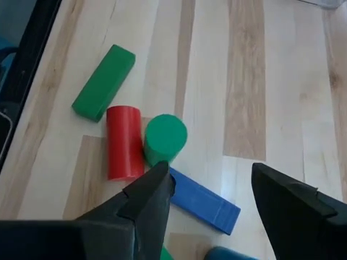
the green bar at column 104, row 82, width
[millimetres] 27 millimetres.
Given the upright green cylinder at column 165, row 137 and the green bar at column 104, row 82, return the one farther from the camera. The green bar.
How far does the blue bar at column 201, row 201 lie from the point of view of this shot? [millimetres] 198 millimetres.
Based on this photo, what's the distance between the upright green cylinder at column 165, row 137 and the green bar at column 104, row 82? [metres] 0.094 metres.
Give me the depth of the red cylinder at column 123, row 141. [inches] 7.4 inches.
